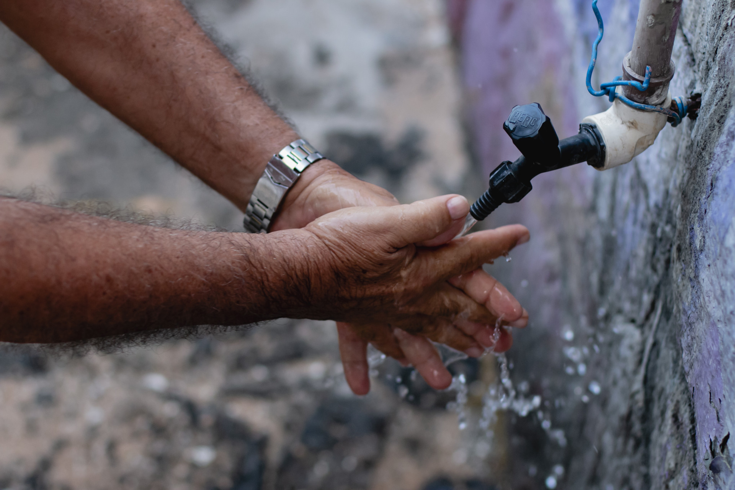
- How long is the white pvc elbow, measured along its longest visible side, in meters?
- 0.06 m
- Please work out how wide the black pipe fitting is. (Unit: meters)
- 0.04 m
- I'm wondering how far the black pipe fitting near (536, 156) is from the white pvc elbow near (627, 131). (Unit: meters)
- 0.05 m
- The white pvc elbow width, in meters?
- 0.03 m
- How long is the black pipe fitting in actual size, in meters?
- 0.09 m
